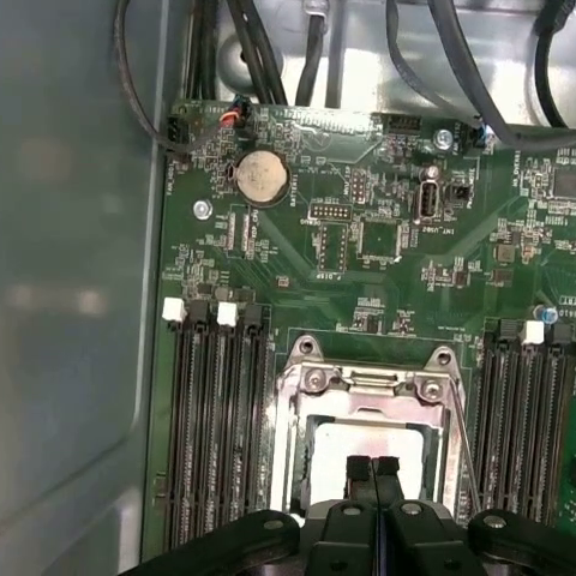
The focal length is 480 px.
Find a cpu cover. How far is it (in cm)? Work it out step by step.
Location: (366, 384)
Edges: (275, 422), (465, 427)
Size in pixels = √((465 - 275)² + (427 - 422)²) = 190 px
True size ≈ 7.7 cm
Depth = focal length × true size / size in pixels = 480 × 7.7 / 190 = 19.5 cm
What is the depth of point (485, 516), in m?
0.110
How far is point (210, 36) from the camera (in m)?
0.204
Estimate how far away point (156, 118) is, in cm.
18.2
